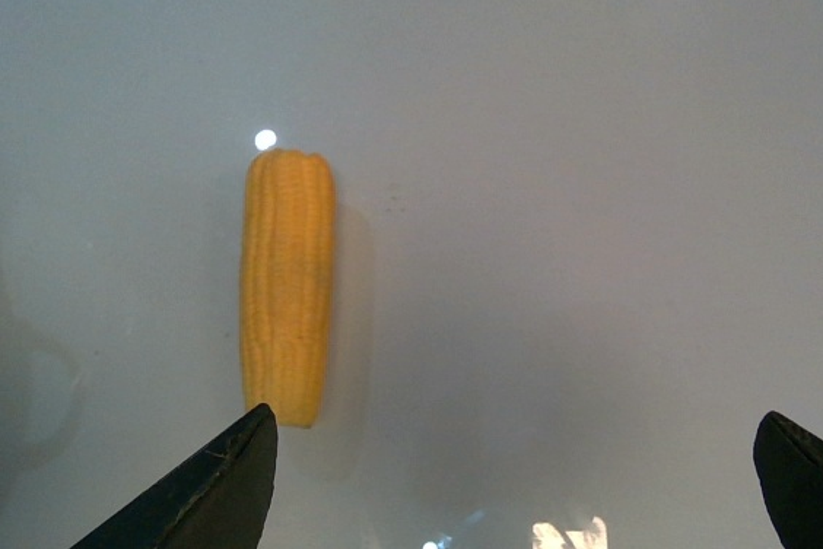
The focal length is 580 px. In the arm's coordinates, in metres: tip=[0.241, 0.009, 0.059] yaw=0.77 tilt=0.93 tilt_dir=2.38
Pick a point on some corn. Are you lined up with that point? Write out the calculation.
Corn: pixel (288, 285)
Spot straight below the gripper: (499, 510)
Gap right in the picture ≈ -0.111 m
Gap up in the picture ≈ 0.106 m
Picture right, in the arm's axes = (cos(yaw), sin(yaw)) = (cos(0.77), sin(0.77)) = (0.718, 0.696)
Picture up, in the arm's axes = (-sin(yaw), cos(yaw)) = (-0.696, 0.718)
Move = gap right * picture right + gap up * picture up = -0.111 * (0.718, 0.696) + 0.106 * (-0.696, 0.718) = (-0.153, -0.001) m
Target = tip + move = (0.241, 0.009) + (-0.153, -0.001) = (0.088, 0.008) m
Length of the move = sqrt((-0.153)^2 + (-0.001)^2) = 0.153 m
Lined up (within 0.02 m)? 0.153 >= 0.02, so no
